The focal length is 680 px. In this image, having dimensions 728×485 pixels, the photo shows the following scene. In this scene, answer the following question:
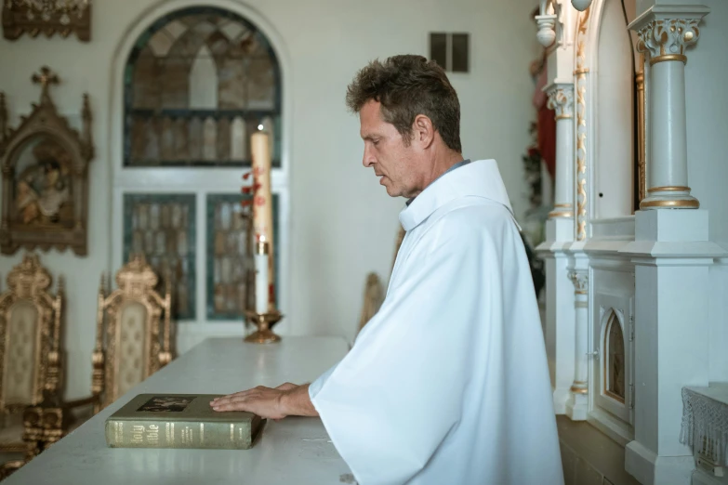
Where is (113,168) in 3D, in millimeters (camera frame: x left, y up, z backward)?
(2070, 612, -5668)

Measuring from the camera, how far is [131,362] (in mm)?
5117

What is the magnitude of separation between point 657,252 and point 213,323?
3.93m

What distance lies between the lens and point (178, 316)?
5.69 metres

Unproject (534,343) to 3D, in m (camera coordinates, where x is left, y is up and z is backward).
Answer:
(-0.38, -0.23, -1.53)

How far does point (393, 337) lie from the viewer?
4.51 feet

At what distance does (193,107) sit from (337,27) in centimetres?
138

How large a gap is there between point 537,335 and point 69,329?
16.1 ft

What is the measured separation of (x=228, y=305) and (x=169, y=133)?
1528 millimetres

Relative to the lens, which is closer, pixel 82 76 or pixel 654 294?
pixel 654 294

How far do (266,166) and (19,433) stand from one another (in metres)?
2.86

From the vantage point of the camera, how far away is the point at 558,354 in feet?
13.1

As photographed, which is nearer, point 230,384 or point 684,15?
point 230,384

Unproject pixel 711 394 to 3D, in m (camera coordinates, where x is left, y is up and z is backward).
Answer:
(-1.28, -0.56, -2.53)

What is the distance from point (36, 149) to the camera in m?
5.62

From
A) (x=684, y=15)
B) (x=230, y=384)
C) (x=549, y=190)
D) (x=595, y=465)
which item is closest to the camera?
(x=230, y=384)

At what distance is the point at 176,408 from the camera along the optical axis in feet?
5.36

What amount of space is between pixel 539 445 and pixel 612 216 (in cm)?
246

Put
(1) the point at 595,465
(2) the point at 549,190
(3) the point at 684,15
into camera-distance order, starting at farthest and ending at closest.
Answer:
(2) the point at 549,190
(1) the point at 595,465
(3) the point at 684,15

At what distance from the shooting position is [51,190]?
221 inches

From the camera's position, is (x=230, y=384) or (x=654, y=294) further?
(x=654, y=294)

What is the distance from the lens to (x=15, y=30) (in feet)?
18.0

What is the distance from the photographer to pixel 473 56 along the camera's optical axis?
18.5 ft
